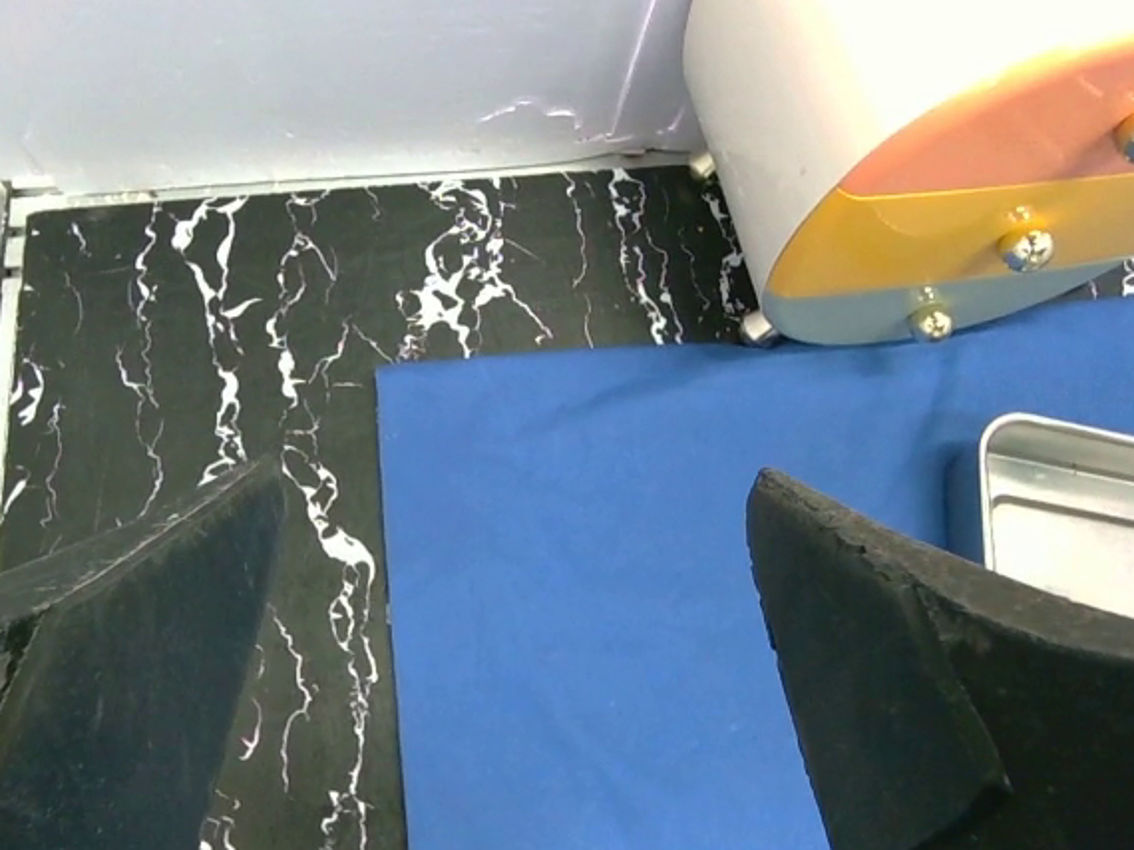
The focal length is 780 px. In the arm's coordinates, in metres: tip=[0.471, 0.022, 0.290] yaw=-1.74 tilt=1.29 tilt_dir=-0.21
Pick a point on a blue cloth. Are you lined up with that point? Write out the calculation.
Blue cloth: at (595, 709)
Going straight down, the gripper lands at: (459, 636)
Offset right in the picture ≈ 0.069 m
Offset up in the picture ≈ -0.035 m
Picture right, in the arm's axes = (cos(yaw), sin(yaw)) = (cos(-1.74), sin(-1.74)) = (-0.168, -0.986)
Picture up, in the arm's axes = (-sin(yaw), cos(yaw)) = (0.986, -0.168)
Move = offset right × picture right + offset up × picture up = 0.069 × (-0.168, -0.986) + (-0.035) × (0.986, -0.168) = (-0.046, -0.062) m
Goal = tip + move = (0.471, 0.022) + (-0.046, -0.062) = (0.425, -0.040) m
Distance to move = √((-0.046)² + (-0.062)²) = 0.077 m
Lined up (within 0.02 m)? 0.077 ≥ 0.02, so no
